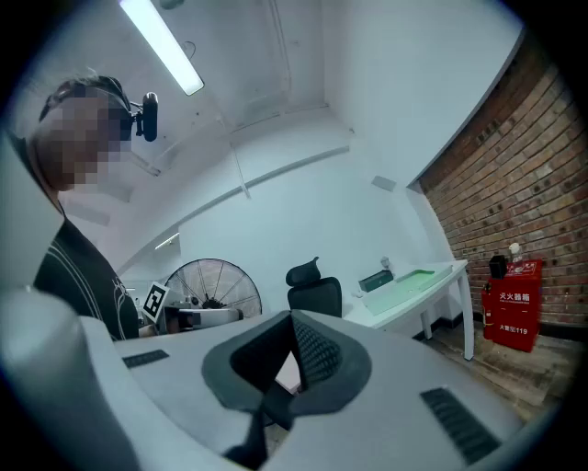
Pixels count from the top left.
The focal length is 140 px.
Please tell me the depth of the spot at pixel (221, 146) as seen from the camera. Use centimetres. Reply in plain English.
The z-distance from the camera to the spot at pixel (221, 146) is 154.3 cm.
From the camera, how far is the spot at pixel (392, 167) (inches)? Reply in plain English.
The distance between the lens and the spot at pixel (392, 167) is 41.8 in.
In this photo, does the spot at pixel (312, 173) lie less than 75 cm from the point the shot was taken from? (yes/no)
No
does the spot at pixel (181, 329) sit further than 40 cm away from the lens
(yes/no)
No
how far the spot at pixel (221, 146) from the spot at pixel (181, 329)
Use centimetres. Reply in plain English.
The distance from the spot at pixel (221, 146) to the spot at pixel (181, 329) is 211.0 cm.
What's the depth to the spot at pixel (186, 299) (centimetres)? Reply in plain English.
Looking through the camera, the spot at pixel (186, 299) is about 21.5 cm away.
